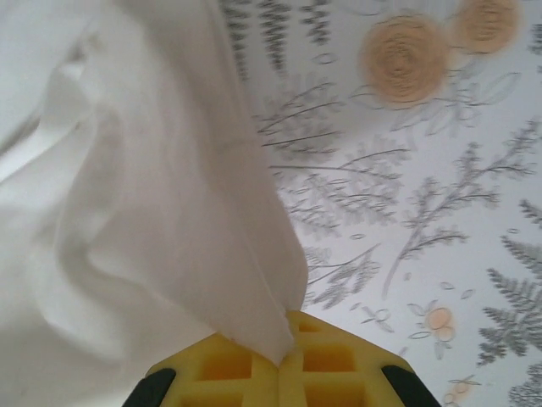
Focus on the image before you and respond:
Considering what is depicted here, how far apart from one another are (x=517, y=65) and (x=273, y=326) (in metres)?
0.166

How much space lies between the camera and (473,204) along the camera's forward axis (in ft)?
0.532

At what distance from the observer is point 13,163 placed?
0.484 feet

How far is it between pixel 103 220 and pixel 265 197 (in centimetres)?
7.5

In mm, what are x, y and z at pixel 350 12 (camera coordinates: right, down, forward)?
(34, -85, 146)

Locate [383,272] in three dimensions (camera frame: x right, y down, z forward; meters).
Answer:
(0.055, 0.035, 0.165)

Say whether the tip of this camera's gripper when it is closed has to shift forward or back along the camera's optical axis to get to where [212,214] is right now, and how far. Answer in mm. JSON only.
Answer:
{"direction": "forward", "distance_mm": 49}

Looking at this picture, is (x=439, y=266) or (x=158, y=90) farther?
(x=439, y=266)

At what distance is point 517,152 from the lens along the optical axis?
0.159 m

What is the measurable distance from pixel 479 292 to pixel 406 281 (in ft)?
0.131

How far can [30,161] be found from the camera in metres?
0.148

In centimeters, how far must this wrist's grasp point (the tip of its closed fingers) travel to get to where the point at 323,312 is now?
8.0

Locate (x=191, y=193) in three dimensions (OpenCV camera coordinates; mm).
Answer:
(-36, -4, 144)

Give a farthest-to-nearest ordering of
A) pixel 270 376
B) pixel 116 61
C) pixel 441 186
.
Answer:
1. pixel 441 186
2. pixel 116 61
3. pixel 270 376

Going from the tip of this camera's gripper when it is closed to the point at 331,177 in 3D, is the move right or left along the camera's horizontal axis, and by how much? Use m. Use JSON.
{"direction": "right", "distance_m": 0.026}

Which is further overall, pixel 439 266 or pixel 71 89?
pixel 439 266

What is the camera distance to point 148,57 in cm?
13.8

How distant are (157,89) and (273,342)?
11.5cm

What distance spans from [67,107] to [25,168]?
0.034 m

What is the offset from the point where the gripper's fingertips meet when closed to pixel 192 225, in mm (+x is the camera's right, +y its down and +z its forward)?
(-36, -26, 50)

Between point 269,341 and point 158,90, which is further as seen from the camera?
point 158,90

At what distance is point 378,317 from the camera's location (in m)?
0.169

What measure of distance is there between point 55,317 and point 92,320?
0.020m

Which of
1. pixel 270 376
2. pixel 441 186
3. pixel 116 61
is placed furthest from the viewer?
pixel 441 186

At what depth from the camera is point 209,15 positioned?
141mm

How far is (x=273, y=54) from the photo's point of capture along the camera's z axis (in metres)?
0.147

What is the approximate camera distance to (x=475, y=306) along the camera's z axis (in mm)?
170
